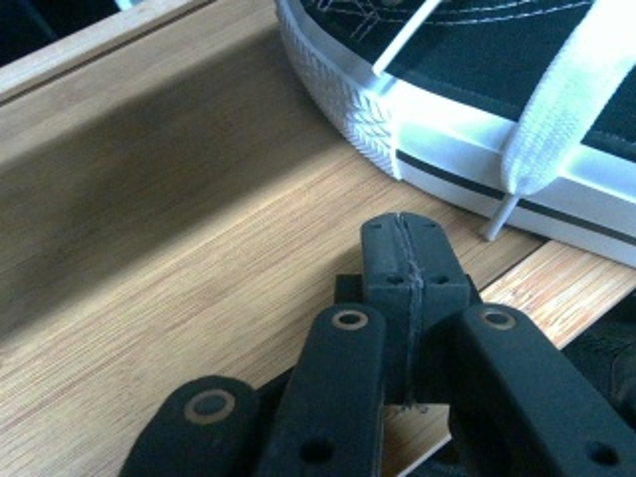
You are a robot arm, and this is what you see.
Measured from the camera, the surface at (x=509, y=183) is 10cm away.
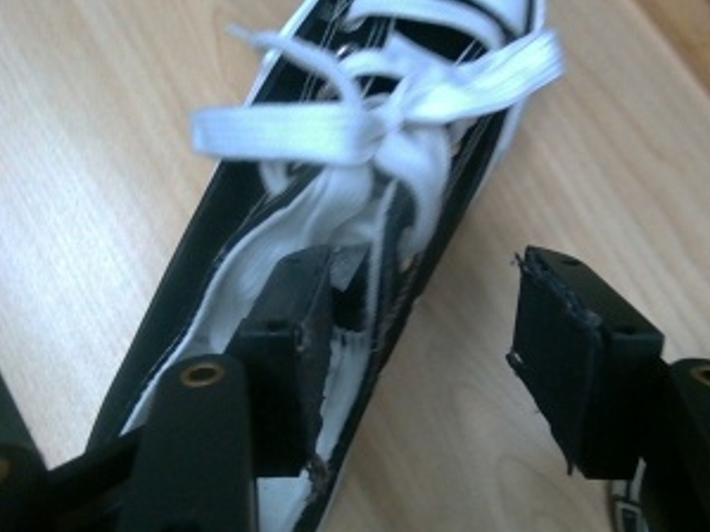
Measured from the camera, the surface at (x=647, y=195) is 21cm away.
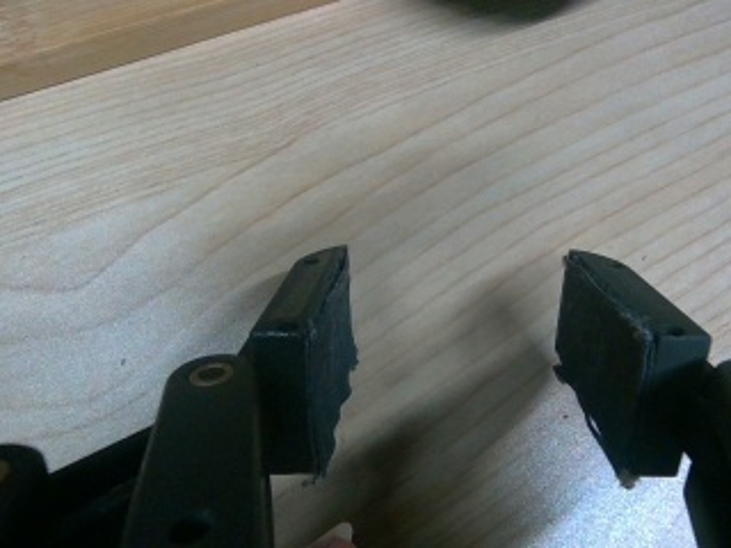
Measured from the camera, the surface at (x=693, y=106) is 14cm away.
